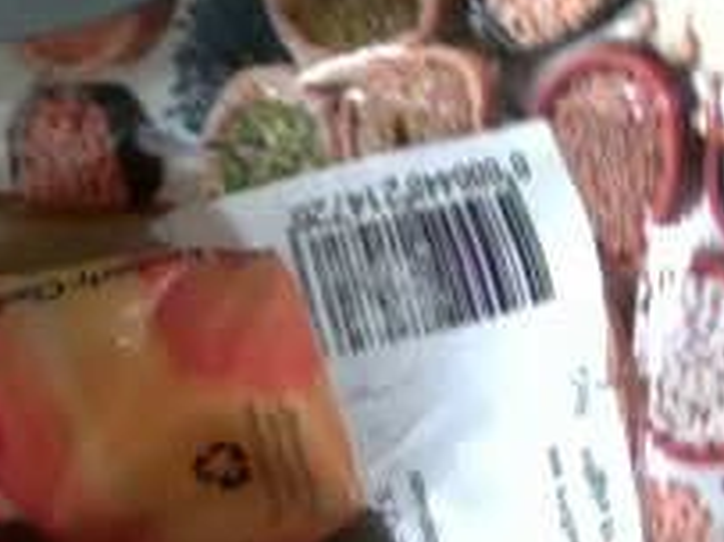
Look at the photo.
The segment joining the surface at 615,5 and the surface at 226,26 has a length of 4 cm.
The vector from the surface at 219,80 to the surface at 312,112 has a length of 1 cm.
The surface at 650,69 sits 12 cm from the camera.
Taking depth into account, the surface at 650,69 and the surface at 344,44 are 3 cm apart.
In camera coordinates, the surface at 219,80 has a depth of 11 cm.
The range from the camera to the surface at 344,44 is 11 cm.
The surface at 226,26 sits 11 cm from the camera.
